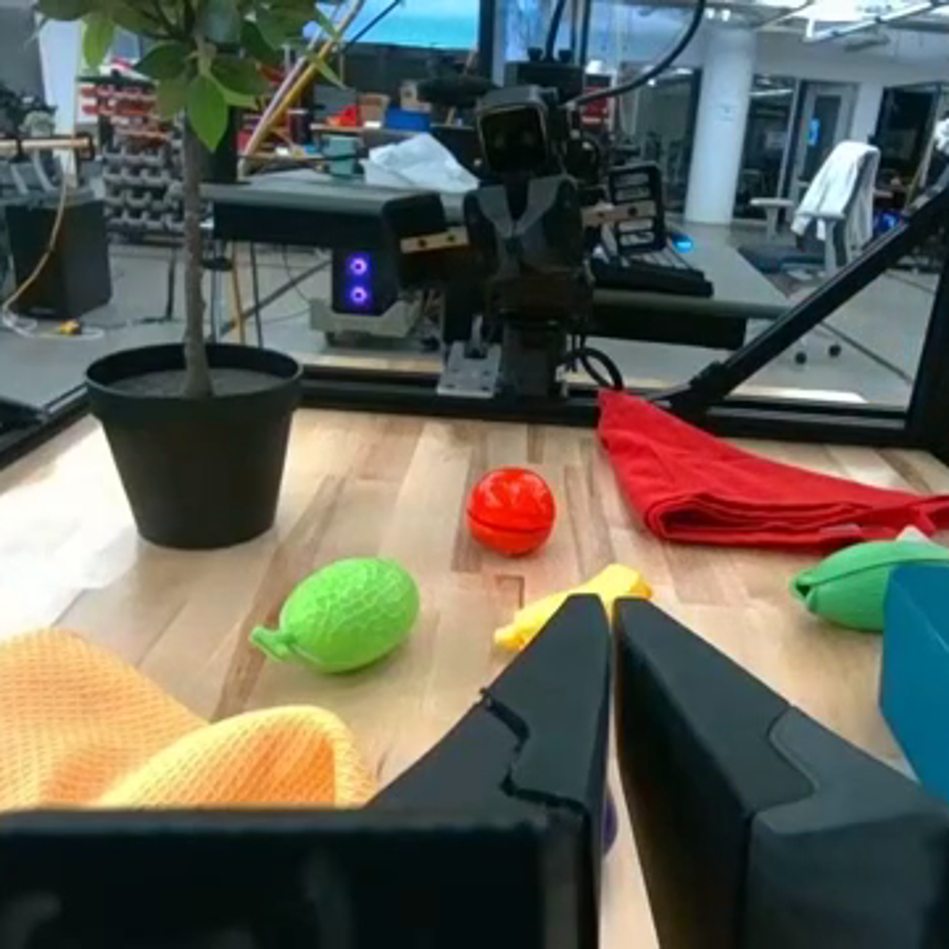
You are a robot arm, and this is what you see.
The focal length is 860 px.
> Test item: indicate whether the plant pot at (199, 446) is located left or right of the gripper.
left
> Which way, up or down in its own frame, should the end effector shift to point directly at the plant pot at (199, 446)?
down
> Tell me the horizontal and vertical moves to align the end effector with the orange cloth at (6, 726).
20.3 centimetres left and 13.4 centimetres down
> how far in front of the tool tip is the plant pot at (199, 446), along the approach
approximately 35.6 centimetres
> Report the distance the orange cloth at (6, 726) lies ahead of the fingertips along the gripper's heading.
approximately 16.3 centimetres
